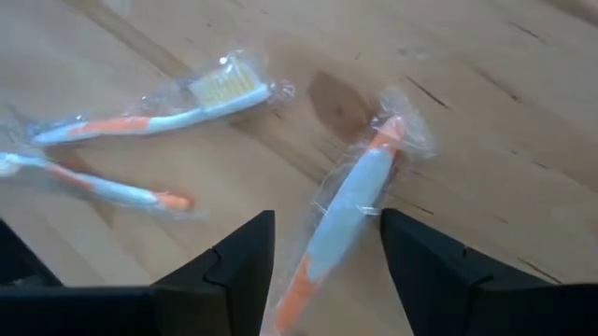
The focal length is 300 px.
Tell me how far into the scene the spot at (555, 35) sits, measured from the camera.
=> 0.076 metres
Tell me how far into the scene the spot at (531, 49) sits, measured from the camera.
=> 0.078 metres
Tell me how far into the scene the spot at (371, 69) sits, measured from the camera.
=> 0.096 metres
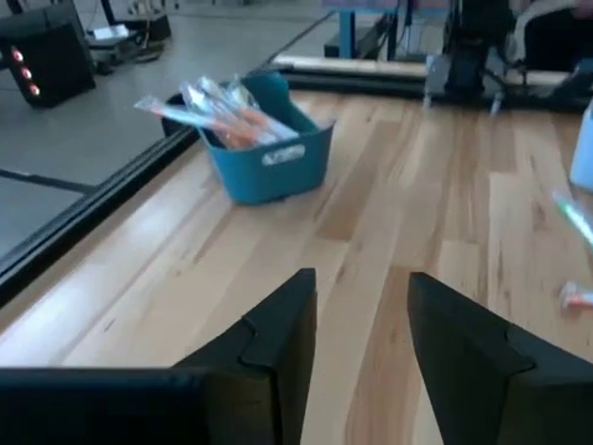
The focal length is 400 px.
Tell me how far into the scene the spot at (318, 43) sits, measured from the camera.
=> 3.980 metres
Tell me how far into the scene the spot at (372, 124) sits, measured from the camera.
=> 0.614 metres
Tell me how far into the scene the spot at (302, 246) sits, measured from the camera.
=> 0.407 metres
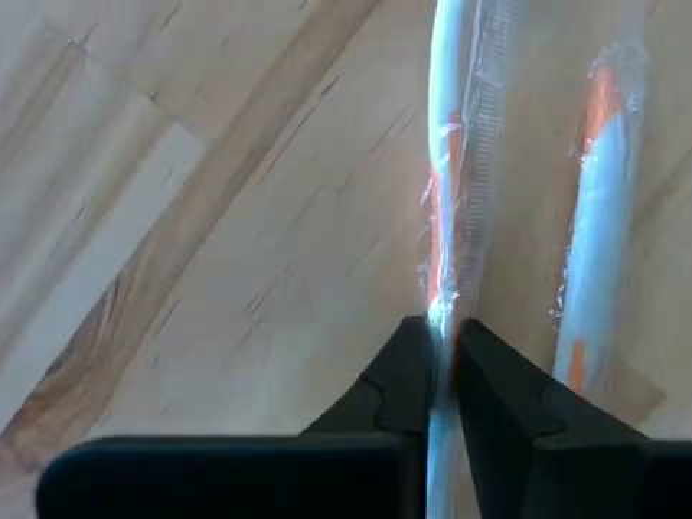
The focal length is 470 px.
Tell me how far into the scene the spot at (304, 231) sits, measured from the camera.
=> 0.110 metres
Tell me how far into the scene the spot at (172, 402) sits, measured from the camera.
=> 0.114 metres
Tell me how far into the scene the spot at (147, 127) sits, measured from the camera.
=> 0.107 metres
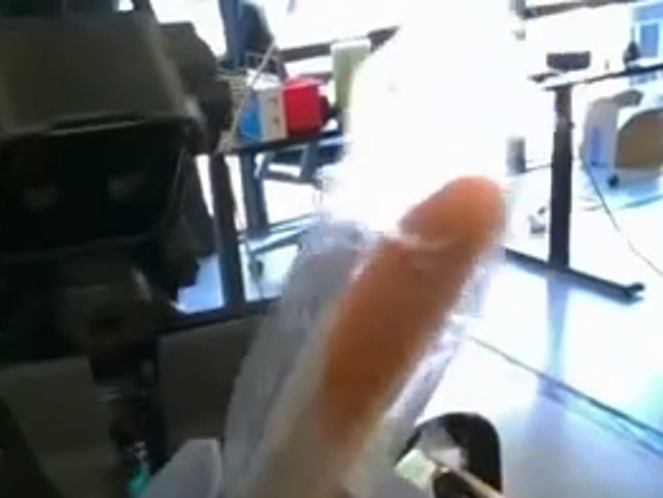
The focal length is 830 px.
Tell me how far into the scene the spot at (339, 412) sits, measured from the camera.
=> 0.075 metres
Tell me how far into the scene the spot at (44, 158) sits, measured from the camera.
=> 0.172 metres
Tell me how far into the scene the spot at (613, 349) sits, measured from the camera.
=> 2.760 metres
